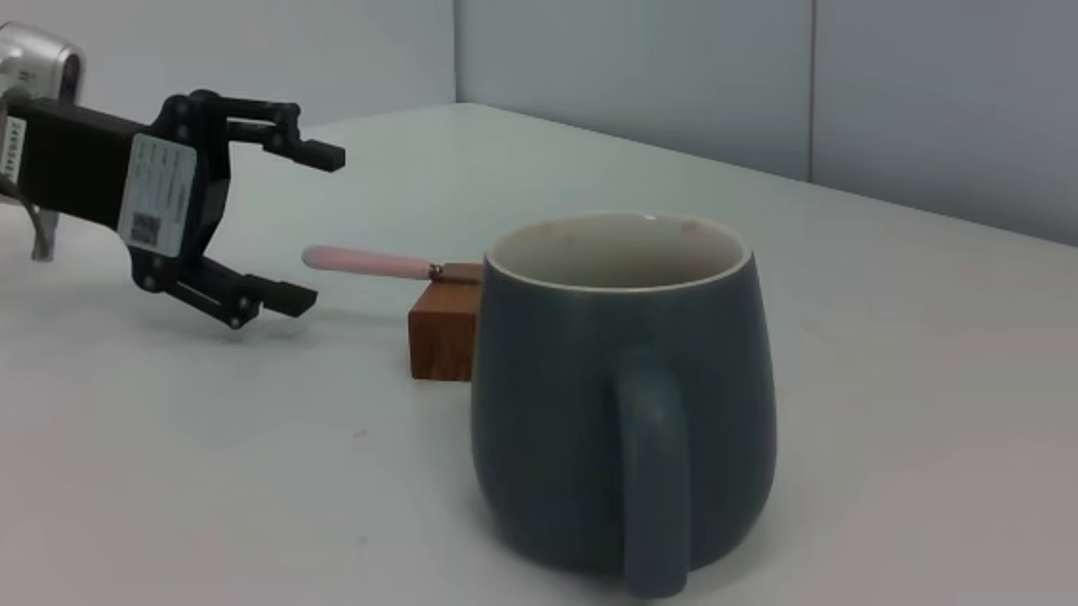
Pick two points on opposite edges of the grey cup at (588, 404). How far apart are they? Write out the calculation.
Actual span ≈ 8.6 cm
Endpoints: (472, 404), (773, 404)
Span in the image = 773 - 472 = 301 px
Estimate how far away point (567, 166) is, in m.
0.81
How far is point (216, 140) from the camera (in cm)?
50.8
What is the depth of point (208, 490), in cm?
39.0
